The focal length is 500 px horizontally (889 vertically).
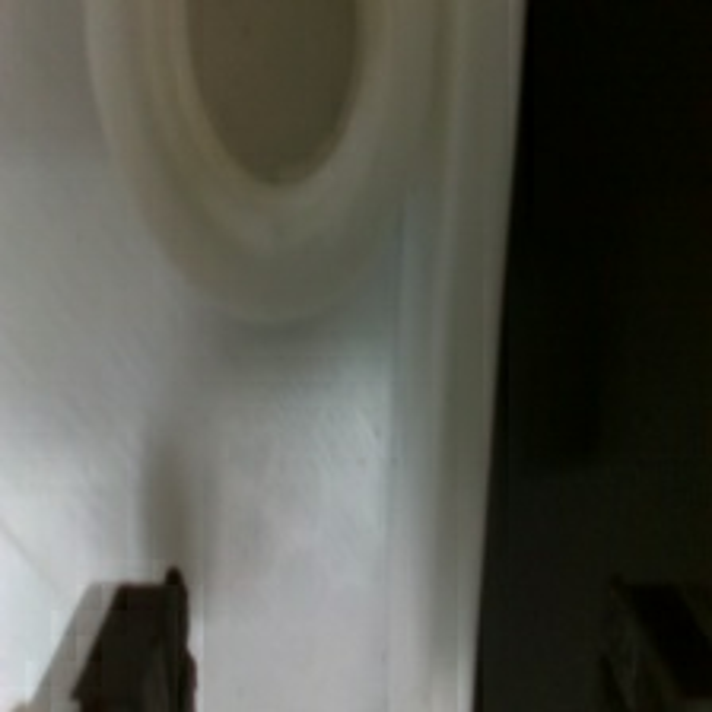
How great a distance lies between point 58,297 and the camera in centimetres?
8.4

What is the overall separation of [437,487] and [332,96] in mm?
42

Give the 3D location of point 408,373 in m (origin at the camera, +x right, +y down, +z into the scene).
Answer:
(0.008, 0.002, 0.089)

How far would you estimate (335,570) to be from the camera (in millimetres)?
99

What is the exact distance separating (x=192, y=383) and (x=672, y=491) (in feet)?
0.287

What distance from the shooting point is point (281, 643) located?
0.332 ft

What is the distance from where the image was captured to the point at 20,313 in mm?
83

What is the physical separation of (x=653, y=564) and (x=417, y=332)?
5.2 centimetres

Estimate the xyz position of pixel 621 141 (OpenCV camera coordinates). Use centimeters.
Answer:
(4.3, -2.0, 8.4)

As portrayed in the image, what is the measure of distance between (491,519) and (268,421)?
4.1 cm

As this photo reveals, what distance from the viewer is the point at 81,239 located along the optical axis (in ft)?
0.270

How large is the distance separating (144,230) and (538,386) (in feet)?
0.220

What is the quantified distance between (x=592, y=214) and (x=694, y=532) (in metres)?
0.046

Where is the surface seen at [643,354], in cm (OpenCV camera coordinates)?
(4.8, 0.0, 8.6)

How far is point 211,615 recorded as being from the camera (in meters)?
0.098

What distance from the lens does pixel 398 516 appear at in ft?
0.324

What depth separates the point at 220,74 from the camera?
0.079 meters

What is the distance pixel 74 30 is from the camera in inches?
3.00
